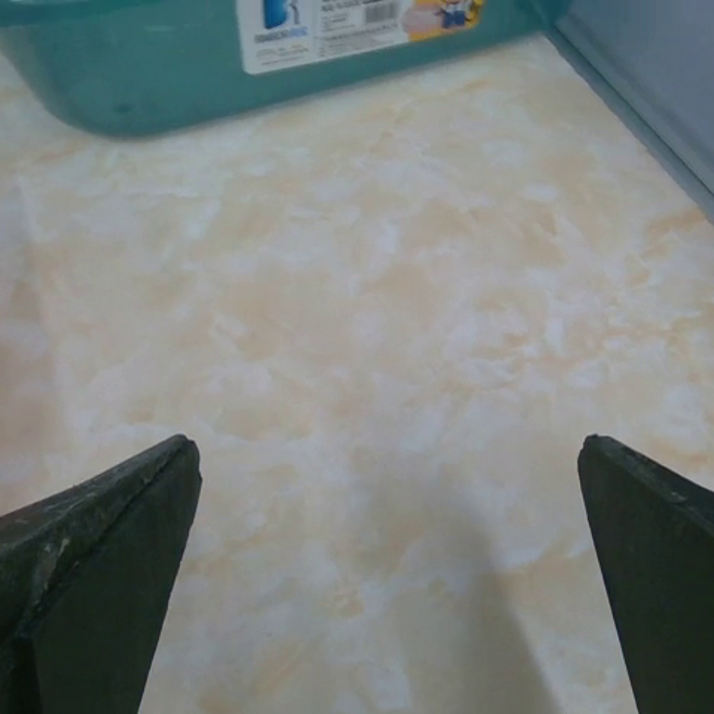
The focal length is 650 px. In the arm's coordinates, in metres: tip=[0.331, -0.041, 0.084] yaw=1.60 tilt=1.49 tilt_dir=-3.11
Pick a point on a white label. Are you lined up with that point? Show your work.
White label: at (298, 33)
Going straight down, the gripper lands at: (396, 553)
Offset right in the picture ≈ -0.048 m
Offset up in the picture ≈ 0.219 m
Picture right, in the arm's axes = (cos(yaw), sin(yaw)) = (cos(1.60), sin(1.60)) = (-0.029, 1.000)
Picture up, in the arm's axes = (-sin(yaw), cos(yaw)) = (-1.000, -0.029)
Move = offset right × picture right + offset up × picture up = -0.048 × (-0.029, 1.000) + 0.219 × (-1.000, -0.029) = (-0.218, -0.054) m
Target = tip + move = (0.331, -0.041) + (-0.218, -0.054) = (0.113, -0.095) m
Length of the move = √((-0.218)² + (-0.054)²) = 0.225 m
Lined up (within 0.02 m)? 0.225 ≥ 0.02, so no
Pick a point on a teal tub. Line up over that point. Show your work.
Teal tub: at (136, 67)
Going straight down, the gripper lands at: (396, 553)
Offset right in the picture ≈ -0.113 m
Offset up in the picture ≈ 0.189 m
Picture right, in the arm's axes = (cos(yaw), sin(yaw)) = (cos(1.60), sin(1.60)) = (-0.029, 1.000)
Picture up, in the arm's axes = (-sin(yaw), cos(yaw)) = (-1.000, -0.029)
Move = offset right × picture right + offset up × picture up = -0.113 × (-0.029, 1.000) + 0.189 × (-1.000, -0.029) = (-0.186, -0.118) m
Target = tip + move = (0.331, -0.041) + (-0.186, -0.118) = (0.145, -0.159) m
Length of the move = √((-0.186)² + (-0.118)²) = 0.220 m
Lined up already (within 0.02 m)? 0.220 ≥ 0.02, so no
